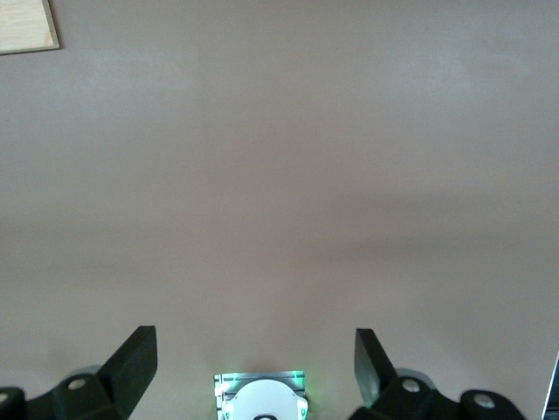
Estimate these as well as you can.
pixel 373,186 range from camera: 0.634 m
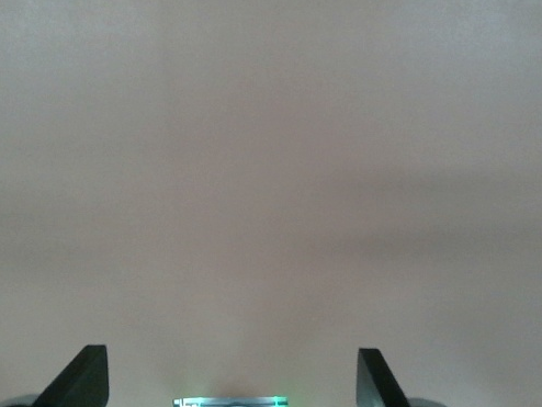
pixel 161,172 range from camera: 0.608 m
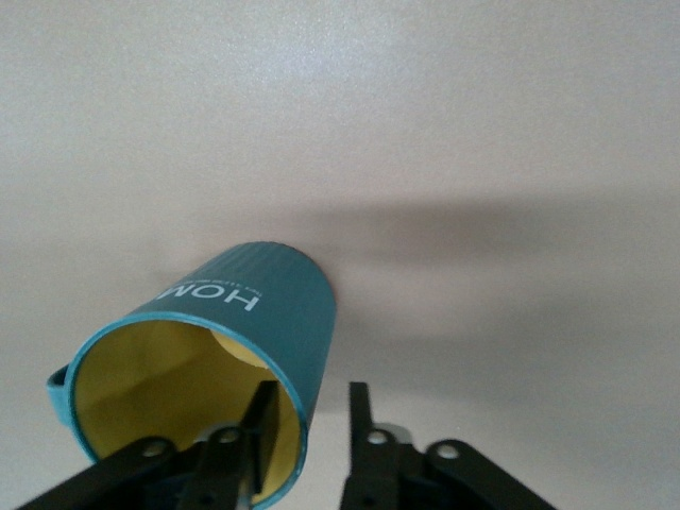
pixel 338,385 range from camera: 0.233 m
